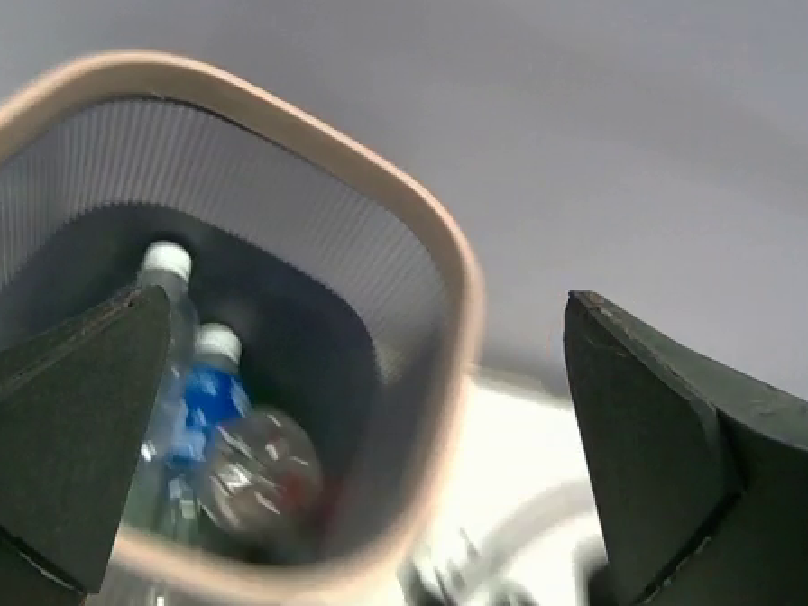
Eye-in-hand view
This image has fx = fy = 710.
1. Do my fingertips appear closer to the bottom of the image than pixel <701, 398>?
No.
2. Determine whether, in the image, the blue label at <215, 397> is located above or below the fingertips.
In the image, the blue label at <215, 397> is below the fingertips.
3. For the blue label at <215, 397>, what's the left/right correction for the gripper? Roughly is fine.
11 cm to the left, approximately.
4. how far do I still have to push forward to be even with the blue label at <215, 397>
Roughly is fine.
13 cm in the pointing direction.
